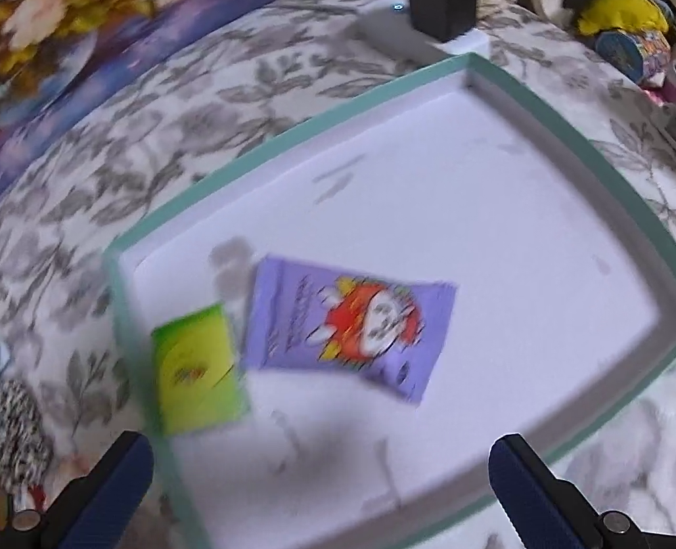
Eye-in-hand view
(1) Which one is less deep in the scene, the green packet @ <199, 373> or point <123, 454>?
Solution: point <123, 454>
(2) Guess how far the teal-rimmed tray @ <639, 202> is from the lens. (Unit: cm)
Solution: 18.2 cm
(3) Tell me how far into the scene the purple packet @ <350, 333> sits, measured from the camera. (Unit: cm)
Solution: 19.0 cm
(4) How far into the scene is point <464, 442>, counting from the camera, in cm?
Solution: 17.6 cm
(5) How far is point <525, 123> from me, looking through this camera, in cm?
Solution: 24.3 cm
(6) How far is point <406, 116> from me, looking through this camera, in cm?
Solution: 27.0 cm
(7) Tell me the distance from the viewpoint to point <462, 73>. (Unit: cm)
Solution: 26.3 cm
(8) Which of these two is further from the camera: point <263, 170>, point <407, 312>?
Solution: point <263, 170>
